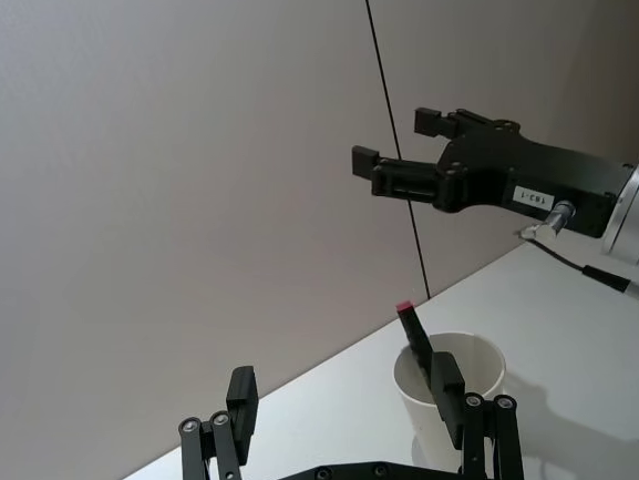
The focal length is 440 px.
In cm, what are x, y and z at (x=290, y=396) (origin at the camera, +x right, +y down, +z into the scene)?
(-3.4, 18.7, 52.7)

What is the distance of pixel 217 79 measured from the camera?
433mm

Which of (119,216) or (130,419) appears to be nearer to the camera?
(119,216)

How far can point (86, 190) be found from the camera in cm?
40.6

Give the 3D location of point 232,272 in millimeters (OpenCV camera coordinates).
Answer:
(-98, 36, 491)

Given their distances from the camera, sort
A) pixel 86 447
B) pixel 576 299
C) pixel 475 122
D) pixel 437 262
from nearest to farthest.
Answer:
pixel 475 122 < pixel 86 447 < pixel 576 299 < pixel 437 262

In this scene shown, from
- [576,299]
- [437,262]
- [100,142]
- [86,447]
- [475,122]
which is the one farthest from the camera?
[437,262]

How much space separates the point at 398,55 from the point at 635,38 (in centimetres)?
49.9

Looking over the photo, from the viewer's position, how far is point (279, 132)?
477mm

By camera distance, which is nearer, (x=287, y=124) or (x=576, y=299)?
(x=287, y=124)

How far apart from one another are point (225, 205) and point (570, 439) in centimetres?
39.7

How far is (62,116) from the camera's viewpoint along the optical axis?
0.383 metres

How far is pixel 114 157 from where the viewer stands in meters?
0.409

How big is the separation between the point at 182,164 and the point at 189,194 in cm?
3.1

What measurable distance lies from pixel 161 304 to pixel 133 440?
0.158 m

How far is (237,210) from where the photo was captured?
1.561 ft

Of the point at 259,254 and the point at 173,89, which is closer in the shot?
the point at 173,89

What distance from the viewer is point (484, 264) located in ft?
2.214

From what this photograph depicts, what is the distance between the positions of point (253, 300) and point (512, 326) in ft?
1.042

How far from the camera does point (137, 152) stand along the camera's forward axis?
417mm

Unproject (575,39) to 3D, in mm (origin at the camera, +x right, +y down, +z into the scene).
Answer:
(394, -309, 653)

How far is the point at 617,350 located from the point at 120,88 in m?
0.569

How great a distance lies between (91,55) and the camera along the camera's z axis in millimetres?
381
